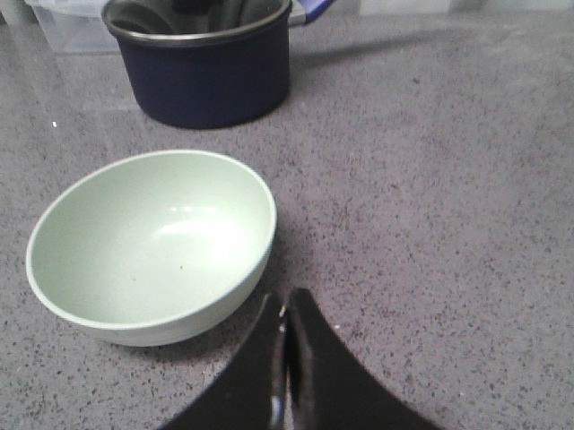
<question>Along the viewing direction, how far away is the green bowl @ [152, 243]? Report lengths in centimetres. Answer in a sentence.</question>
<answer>It's about 30.9 centimeters away.</answer>
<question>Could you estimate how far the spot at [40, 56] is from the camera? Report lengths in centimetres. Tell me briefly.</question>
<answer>54.7 centimeters or so.</answer>
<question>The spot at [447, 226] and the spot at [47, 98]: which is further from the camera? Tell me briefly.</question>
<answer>Farther: the spot at [47, 98]</answer>
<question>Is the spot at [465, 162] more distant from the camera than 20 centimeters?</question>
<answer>yes</answer>
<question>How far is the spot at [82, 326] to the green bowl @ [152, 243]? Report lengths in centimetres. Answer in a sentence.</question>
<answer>It's about 11.0 centimeters.</answer>
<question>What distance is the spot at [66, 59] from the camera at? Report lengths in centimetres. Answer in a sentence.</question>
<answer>It's 53.7 centimeters away.</answer>
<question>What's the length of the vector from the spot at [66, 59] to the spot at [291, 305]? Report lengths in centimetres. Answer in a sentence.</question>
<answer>I'd say 54.6 centimeters.</answer>
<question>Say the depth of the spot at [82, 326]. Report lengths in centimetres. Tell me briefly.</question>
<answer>20.3 centimeters or so.</answer>
